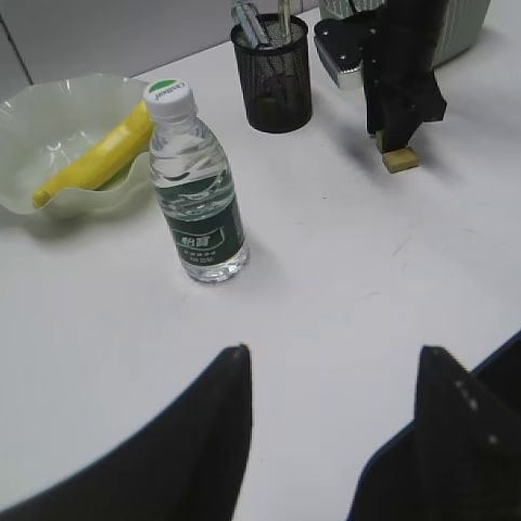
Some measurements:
How wide does the hand have to open to take the bottle at <191, 170>? Give it in centimeters. Round it. Number only.
5

camera to the bottle at <191, 170> distance pls
Give it in centimeters. Round it. Number only.
37

please estimate depth for the yellow eraser at <401, 160>
Give it in centimeters. Round it. Number only.
54

How far do you reckon the yellow eraser at <401, 160> is from the pen holder at <272, 73>? Give it in centimeters. Round it. Number only.
16

Compute the depth of the pen holder in camera coordinates. Give it in centimeters. Round it. Number only.
54

